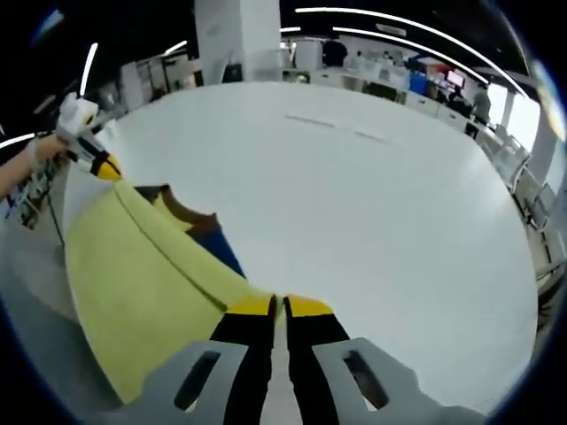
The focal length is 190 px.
the depth at point 178,336 in mm?
approximately 112 mm
the depth at point 213,127 in mm?
approximately 417 mm
the depth at point 433,278 in mm?
approximately 136 mm
the depth at point 143,103 in mm?
approximately 3943 mm
